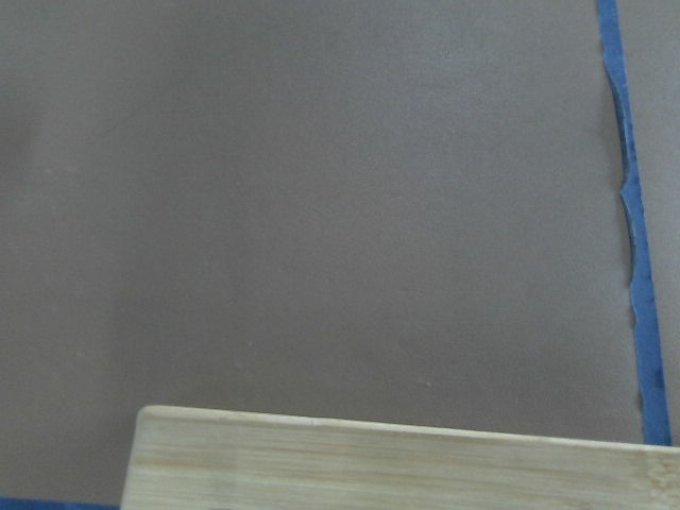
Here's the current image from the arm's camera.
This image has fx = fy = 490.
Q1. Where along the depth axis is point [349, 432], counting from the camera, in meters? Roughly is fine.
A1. 0.18

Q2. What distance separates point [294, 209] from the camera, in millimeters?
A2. 220

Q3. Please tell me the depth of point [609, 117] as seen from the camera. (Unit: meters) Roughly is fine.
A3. 0.23

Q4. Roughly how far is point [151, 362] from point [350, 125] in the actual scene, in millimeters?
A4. 137

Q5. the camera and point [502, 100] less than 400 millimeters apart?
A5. Yes.

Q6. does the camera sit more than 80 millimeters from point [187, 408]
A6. Yes.

